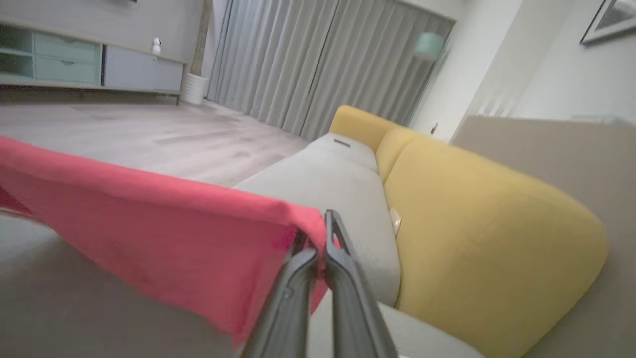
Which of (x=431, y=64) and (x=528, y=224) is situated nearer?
(x=528, y=224)

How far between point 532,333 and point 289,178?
2.639 ft

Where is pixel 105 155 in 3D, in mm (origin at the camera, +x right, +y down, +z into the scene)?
(-1163, -234, 1302)

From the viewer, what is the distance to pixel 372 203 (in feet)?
3.32

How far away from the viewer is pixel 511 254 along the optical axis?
1.606 feet

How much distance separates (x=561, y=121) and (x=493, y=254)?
647 mm

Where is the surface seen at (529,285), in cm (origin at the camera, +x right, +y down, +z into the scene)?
(44.5, 18.2, 49.8)

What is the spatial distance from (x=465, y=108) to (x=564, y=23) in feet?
2.26

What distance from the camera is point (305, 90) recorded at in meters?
3.57

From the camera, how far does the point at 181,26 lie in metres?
2.82

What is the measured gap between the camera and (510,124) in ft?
3.49

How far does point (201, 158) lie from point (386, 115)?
2.69m

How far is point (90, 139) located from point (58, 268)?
156.6 centimetres

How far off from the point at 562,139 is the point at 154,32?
3488 mm

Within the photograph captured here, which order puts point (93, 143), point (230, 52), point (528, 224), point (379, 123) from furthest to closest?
point (230, 52) > point (379, 123) > point (93, 143) > point (528, 224)

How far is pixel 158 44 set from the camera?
2.59m

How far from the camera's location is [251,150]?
2.29 m

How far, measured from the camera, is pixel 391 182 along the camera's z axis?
4.601ft

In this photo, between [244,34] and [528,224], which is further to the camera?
[244,34]

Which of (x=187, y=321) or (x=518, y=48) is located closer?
(x=187, y=321)

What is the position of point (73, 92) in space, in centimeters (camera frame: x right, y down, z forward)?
(-212.6, -92.4, 201.6)

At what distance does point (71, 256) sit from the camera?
1.024 feet

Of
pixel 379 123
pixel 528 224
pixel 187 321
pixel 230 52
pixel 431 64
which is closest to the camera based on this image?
pixel 187 321
